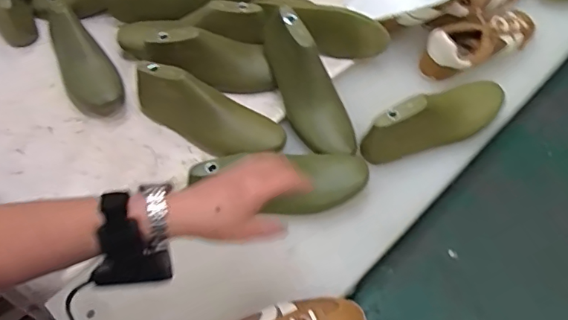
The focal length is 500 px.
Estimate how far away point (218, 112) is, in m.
0.658
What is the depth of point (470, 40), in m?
0.770
